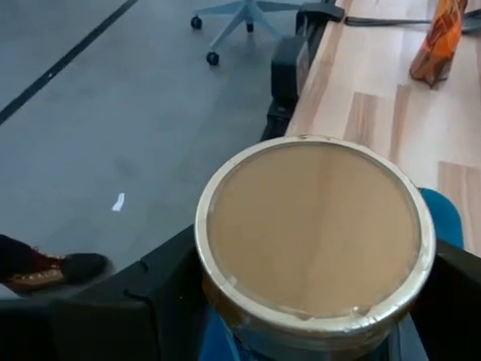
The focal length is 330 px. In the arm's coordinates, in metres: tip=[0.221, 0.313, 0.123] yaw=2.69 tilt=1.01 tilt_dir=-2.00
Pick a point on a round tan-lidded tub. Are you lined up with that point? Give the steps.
Round tan-lidded tub: at (313, 237)
Spot straight below the gripper: (307, 235)
Gap right in the image ≈ 0.000 m
Gap up in the image ≈ -0.013 m
Image right, in the arm's axes = (cos(yaw), sin(yaw)) = (cos(2.69), sin(2.69)) = (-0.900, 0.436)
Image up, in the arm's axes = (-sin(yaw), cos(yaw)) = (-0.436, -0.900)
Move = gap right × image right + gap up × image up = 0.000 × (-0.900, 0.436) + (-0.013) × (-0.436, -0.900) = (0.006, 0.012) m
Target = tip + move = (0.221, 0.313) + (0.006, 0.012) = (0.227, 0.325) m
Length of the move = √(0.006² + 0.012²) = 0.013 m
Lined up (within 0.02 m)? 0.013 < 0.02, so yes
